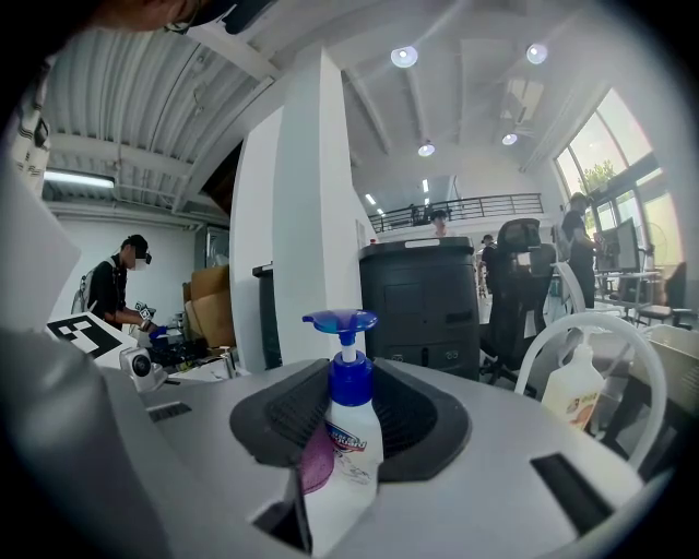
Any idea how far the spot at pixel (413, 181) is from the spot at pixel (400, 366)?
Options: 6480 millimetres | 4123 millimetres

6480 millimetres

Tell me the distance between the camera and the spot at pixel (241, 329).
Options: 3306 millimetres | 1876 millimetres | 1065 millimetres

1065 millimetres

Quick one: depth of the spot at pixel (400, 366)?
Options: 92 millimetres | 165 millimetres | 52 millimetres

92 millimetres

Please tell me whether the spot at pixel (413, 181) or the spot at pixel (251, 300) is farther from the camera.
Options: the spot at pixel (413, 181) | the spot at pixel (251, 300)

the spot at pixel (413, 181)

